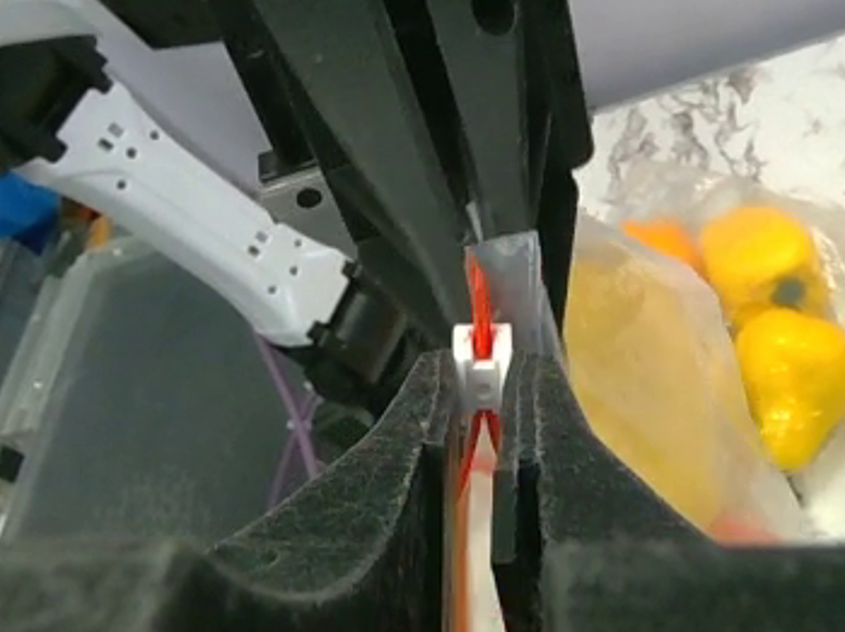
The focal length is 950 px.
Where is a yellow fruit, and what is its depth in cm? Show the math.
Location: (805, 367)
Opposite edges: (782, 310), (825, 438)
Size in the image = sqrt((825 - 782)^2 + (438 - 310)^2) = 135 px
Physical size ≈ 7.7 cm
Distance from the camera = focal length * physical size / size in the image = 950 * 7.7 / 135 = 54.2 cm
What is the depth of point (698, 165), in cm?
73.8
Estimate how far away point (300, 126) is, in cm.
19.9
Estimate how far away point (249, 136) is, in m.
0.92
